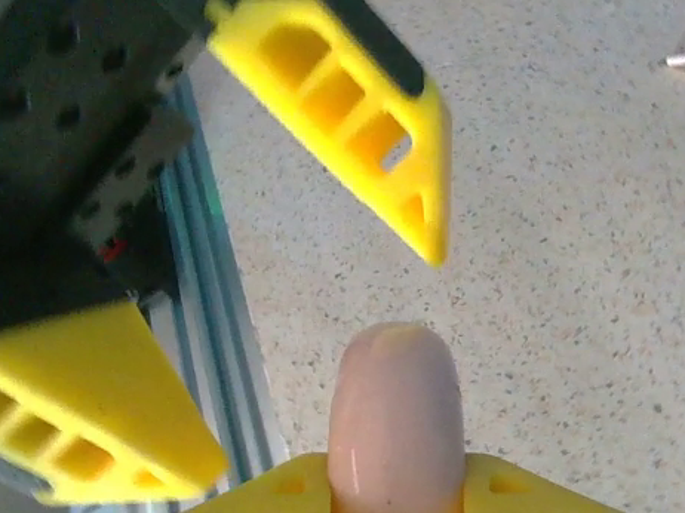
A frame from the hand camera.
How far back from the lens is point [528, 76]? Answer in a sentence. From the viewpoint of this photo, point [528, 76] is 0.362 m away.
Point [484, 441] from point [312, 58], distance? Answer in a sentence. In the real scene, point [484, 441] and point [312, 58] are separated by 0.224 m, point to point.
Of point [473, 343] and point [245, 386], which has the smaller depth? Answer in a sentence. Depth-wise, of point [473, 343] and point [245, 386], the nearer is point [473, 343].
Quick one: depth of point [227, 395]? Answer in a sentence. In camera coordinates, point [227, 395] has a depth of 0.381 m.
